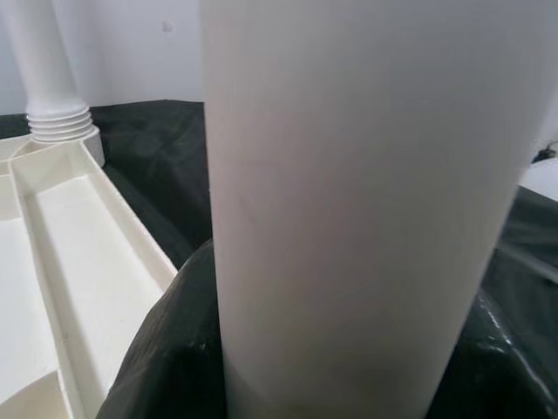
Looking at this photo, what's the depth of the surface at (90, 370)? 17.1cm.
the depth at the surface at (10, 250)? 26.2cm.
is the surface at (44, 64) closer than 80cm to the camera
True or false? True.
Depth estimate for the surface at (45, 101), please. 37.1cm.
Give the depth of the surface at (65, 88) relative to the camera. 37.5cm.
